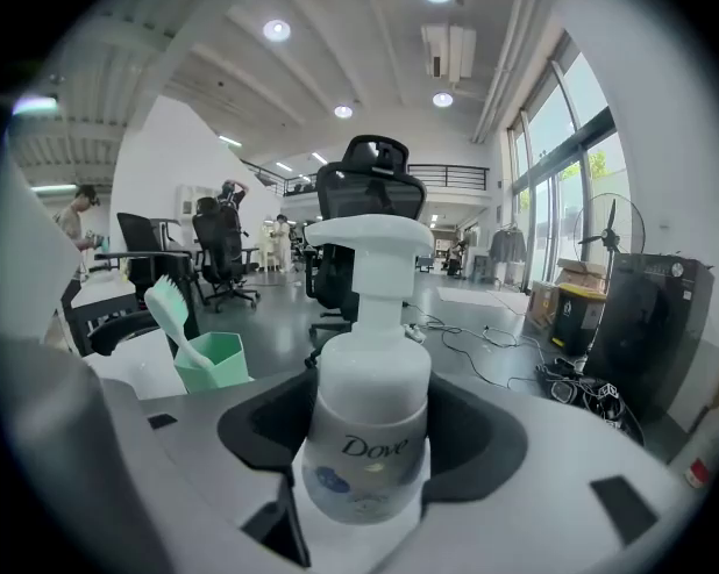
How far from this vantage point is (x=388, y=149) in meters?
0.655

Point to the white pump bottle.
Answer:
(367, 371)

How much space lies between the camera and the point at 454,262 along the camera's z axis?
560.5 centimetres

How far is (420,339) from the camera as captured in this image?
129.8 centimetres

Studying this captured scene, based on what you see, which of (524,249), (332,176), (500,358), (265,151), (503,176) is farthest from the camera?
(265,151)

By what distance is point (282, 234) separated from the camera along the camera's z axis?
14.866 feet

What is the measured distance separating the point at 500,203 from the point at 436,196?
6.543 ft

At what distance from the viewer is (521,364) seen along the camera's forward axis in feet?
3.083

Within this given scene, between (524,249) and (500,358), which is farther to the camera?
(524,249)

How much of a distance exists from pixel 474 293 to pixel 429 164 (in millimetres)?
4541

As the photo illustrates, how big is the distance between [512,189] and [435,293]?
3.937 meters

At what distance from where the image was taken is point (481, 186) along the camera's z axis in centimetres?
458.9

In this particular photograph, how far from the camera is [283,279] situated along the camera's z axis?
3.527 meters

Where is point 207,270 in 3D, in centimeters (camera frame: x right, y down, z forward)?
(-162.4, -17.6, 156.6)

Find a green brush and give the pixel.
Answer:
(170, 310)

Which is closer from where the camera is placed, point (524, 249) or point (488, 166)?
point (524, 249)

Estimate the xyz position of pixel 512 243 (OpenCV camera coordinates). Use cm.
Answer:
(349.2, -100.6, 316.7)

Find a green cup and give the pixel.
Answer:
[215,361]

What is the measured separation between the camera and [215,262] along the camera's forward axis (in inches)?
61.74

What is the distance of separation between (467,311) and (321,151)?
688.5 centimetres
